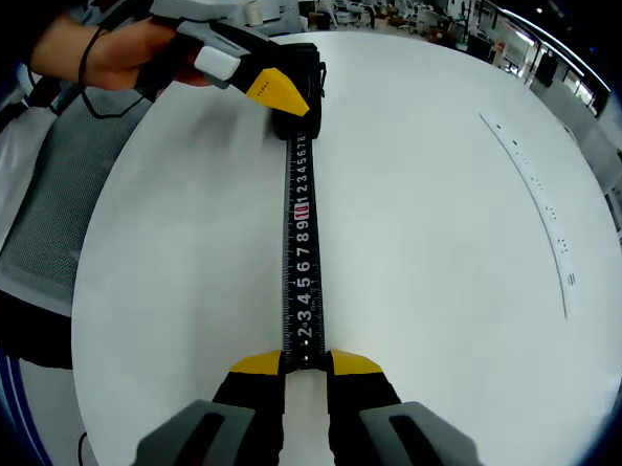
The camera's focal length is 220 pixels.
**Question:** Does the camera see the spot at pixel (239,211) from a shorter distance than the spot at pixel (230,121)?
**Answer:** Yes

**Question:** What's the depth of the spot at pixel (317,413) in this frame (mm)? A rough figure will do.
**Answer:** Measured from the camera, the spot at pixel (317,413) is 106 mm away.

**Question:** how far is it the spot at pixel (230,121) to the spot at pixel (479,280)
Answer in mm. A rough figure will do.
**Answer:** The estimated distance from the spot at pixel (479,280) to the spot at pixel (230,121) is 300 mm.

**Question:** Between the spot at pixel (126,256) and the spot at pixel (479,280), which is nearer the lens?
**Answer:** Looking at the spot at pixel (479,280) and the spot at pixel (126,256), the camera sits closer to the spot at pixel (479,280).

